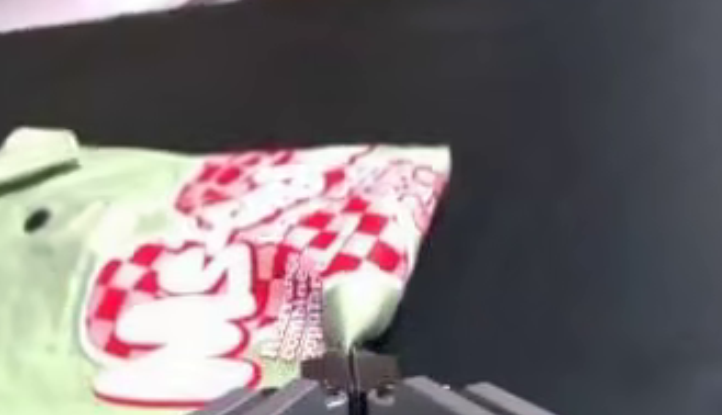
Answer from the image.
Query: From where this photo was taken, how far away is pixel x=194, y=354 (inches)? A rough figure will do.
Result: It's about 10 in away.
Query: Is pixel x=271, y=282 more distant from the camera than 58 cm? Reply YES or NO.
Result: NO.
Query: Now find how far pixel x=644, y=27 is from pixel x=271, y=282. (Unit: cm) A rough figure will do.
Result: Approximately 30 cm.
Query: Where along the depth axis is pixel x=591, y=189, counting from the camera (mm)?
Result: Around 312 mm.
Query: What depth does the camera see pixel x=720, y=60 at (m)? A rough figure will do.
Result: Depth: 0.38 m.
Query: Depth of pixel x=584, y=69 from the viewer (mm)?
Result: I'd estimate 406 mm.
